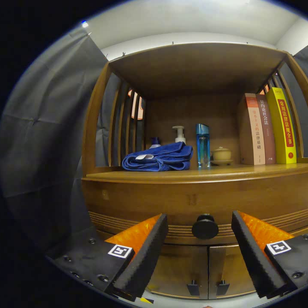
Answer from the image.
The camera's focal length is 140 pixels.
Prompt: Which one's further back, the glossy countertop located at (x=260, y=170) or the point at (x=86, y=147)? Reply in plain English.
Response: My answer is the point at (x=86, y=147).

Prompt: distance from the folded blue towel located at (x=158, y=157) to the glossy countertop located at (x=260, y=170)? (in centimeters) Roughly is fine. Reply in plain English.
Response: roughly 27 cm

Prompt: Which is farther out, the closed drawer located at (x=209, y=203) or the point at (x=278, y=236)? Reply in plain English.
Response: The closed drawer located at (x=209, y=203) is further away.

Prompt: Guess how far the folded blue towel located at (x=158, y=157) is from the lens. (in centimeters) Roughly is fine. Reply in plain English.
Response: Maybe 40 cm.

